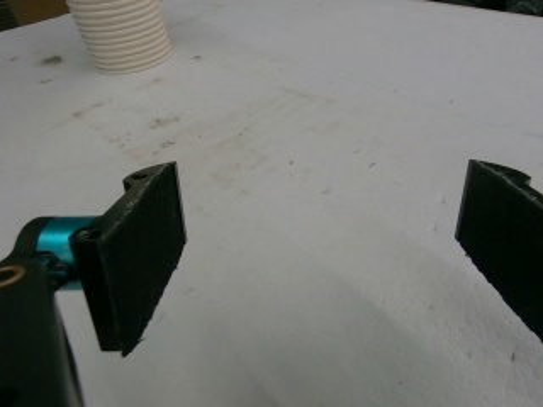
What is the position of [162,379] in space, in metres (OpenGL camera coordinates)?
(-0.037, -0.059, -0.125)

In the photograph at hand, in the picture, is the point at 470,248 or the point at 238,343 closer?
the point at 470,248

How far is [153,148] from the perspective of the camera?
0.772 feet

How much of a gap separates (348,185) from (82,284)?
0.457 feet

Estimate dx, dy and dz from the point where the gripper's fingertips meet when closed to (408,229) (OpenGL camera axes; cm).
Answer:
(4.5, -0.5, -4.7)

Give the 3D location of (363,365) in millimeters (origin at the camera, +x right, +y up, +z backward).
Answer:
(30, -53, -119)

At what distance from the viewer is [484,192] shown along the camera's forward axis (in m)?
0.092

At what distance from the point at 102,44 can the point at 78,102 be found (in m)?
0.058

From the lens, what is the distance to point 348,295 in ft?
0.456

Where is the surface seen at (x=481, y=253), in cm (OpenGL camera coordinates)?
(5.5, -1.3, -9.4)

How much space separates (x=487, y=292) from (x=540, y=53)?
242 mm

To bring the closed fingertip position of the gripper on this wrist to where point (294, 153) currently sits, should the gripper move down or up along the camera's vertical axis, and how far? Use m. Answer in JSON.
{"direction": "up", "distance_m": 0.035}

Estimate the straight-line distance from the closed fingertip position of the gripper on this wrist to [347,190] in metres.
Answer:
0.076

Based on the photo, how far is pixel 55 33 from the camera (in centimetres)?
46.1

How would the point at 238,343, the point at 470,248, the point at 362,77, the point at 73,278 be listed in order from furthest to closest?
the point at 362,77 > the point at 238,343 > the point at 470,248 > the point at 73,278

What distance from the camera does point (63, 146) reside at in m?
0.250

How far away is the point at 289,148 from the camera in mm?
217

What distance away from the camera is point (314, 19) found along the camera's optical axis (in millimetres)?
391

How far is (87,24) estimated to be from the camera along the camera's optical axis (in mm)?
310

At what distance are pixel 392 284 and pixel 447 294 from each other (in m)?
0.020

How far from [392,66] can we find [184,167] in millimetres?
181

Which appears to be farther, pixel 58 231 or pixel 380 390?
pixel 380 390

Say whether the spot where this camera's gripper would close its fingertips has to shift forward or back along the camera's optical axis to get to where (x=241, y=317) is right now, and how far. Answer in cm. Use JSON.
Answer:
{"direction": "forward", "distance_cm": 2.6}

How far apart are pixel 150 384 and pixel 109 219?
0.075 m

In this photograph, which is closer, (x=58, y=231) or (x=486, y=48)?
(x=58, y=231)

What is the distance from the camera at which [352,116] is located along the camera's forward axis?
0.236 m

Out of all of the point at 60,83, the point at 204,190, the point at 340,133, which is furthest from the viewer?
the point at 60,83
